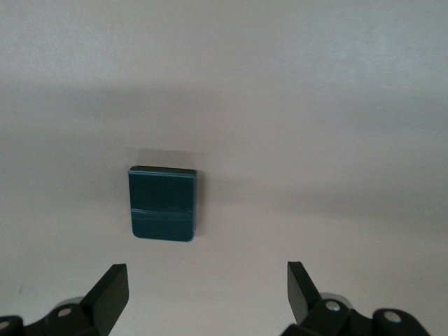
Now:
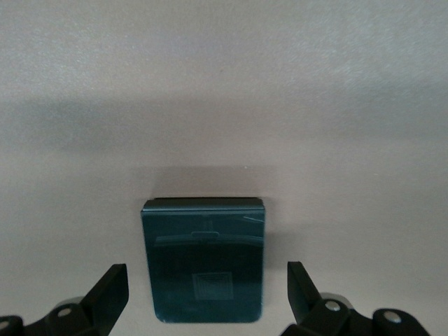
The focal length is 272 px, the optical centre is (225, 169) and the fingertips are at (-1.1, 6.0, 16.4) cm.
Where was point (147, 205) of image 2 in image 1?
[132, 168]
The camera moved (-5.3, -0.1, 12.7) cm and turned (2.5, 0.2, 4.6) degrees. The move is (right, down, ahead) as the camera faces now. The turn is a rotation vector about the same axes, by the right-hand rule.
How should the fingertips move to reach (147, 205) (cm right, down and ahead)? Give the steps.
Match in image 1: (132, 168)
Lens distortion: small, but the point shifts too little to triangulate reliably
Depth by eye ~ 15.6 cm
Right of the camera = (x - centre x) * depth / focal length = (147 - 225) * 15.6 / 272 = -4.5 cm
Down from the camera = (y - centre y) * depth / focal length = (205 - 169) * 15.6 / 272 = 2.1 cm
Offset = (right, down, depth) - fingertips = (-4.5, 2.1, 15.6) - (-1.1, 6.0, 16.4) = (-3.4, -3.9, -0.8) cm
Between the fingers? no
